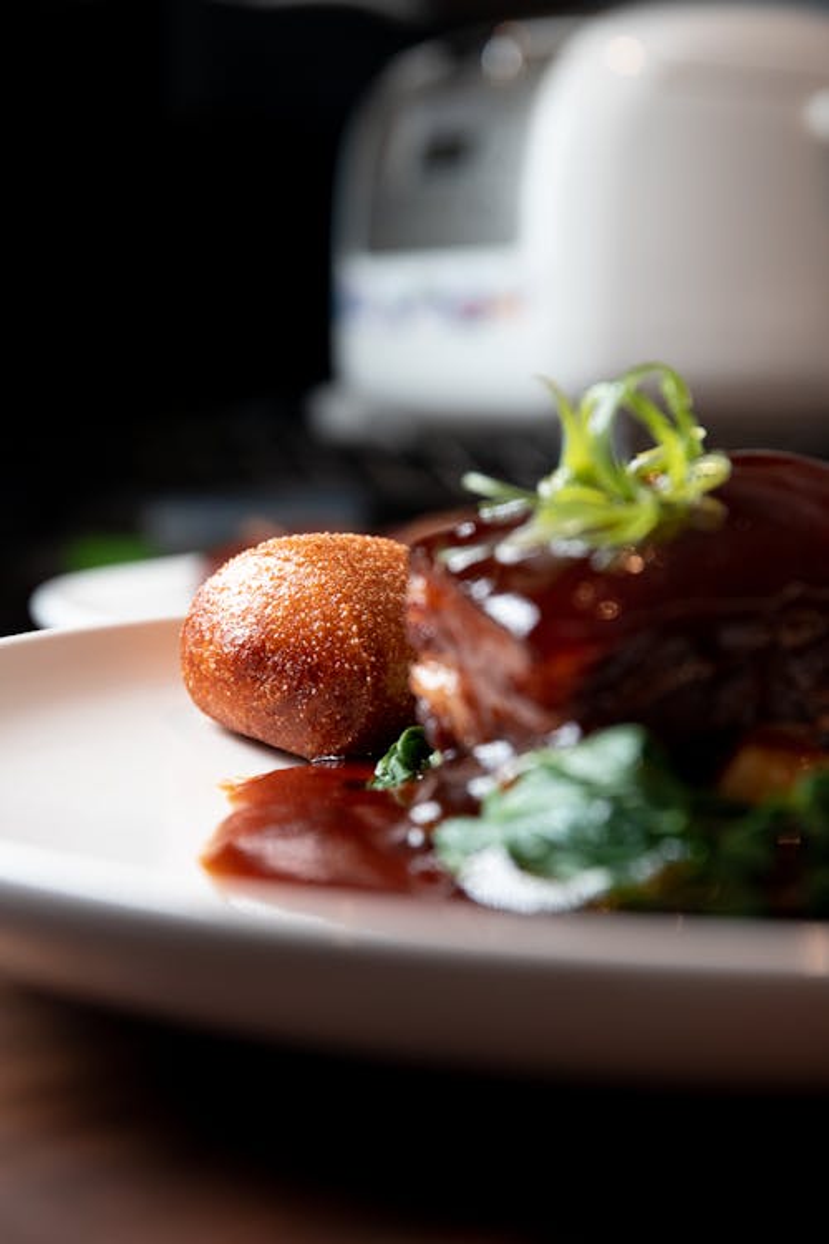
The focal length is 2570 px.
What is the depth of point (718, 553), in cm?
41.2
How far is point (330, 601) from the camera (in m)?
0.514
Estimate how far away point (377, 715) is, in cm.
50.6
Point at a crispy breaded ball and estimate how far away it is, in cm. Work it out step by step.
Pixel: (304, 644)
Opposite edges: (181, 652), (405, 637)
Span in the image = sqrt((405 - 181)^2 + (652 - 637)^2) = 225 px
Actual span: about 4.5 cm
Distance = focal length * actual span / span in the image = 2570 * 4.5 / 225 = 51.4 cm
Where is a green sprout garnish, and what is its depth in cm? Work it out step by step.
Pixel: (612, 480)
Opposite edges: (486, 516), (705, 433)
Span in the image = sqrt((705 - 486)^2 + (516 - 433)^2) = 234 px
Actual span: about 3.9 cm
Distance = focal length * actual span / span in the image = 2570 * 3.9 / 234 = 42.8 cm
